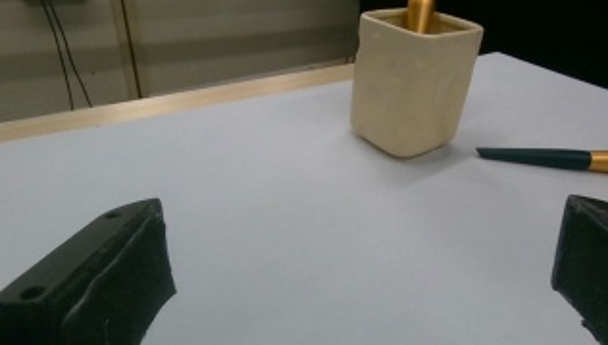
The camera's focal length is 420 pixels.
If I'm looking through this camera, how far away is point (460, 58) in millimetres?
329
If I'm looking through this camera, how far away is point (49, 280) in millimetres?
62
If I'm looking through this camera, how far away is point (522, 135) in millimetres?
420
If I'm looking through this camera, how far away is point (124, 340) in millimetres?
73
If I'm looking through this camera, how far away is point (493, 247) in millimetres?
274
If I'm looking through this camera, how far away is point (322, 54) in millimetres?
1869
If I'm looking through this camera, how far away is point (472, 197) in millimetres?
322
